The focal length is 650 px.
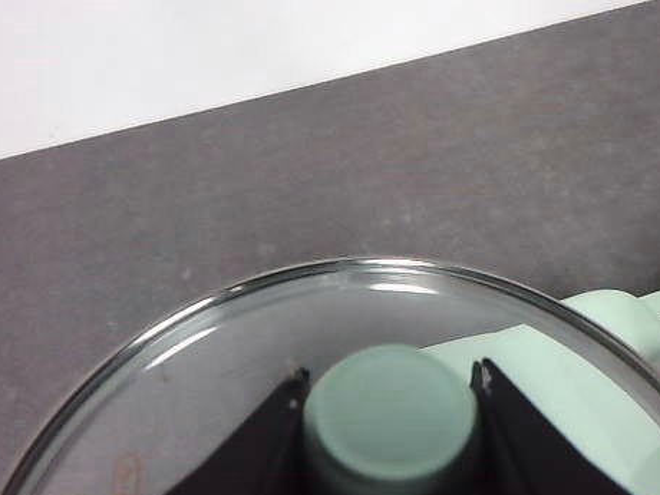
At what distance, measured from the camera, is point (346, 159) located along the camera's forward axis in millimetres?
601

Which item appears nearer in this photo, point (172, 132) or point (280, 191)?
point (280, 191)

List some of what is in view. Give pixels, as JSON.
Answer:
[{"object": "glass lid", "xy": [210, 359]}]

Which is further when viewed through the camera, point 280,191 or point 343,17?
point 343,17

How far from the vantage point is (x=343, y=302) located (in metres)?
0.177

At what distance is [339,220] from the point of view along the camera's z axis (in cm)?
55.5

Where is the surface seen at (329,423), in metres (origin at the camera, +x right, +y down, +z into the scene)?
(0.000, 0.027, 0.102)

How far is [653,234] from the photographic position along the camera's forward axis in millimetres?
504

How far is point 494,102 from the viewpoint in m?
0.629

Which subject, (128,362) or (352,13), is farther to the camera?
(352,13)

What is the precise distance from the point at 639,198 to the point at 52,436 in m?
0.500

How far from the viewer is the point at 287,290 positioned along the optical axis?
17.9 centimetres

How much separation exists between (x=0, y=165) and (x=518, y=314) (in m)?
0.602

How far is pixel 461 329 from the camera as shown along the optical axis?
0.562 ft

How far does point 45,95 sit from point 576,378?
58.7cm

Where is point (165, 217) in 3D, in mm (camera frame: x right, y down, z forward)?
(-141, -26, 578)

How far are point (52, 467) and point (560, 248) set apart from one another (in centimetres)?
43.2

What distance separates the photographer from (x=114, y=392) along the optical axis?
0.164 m
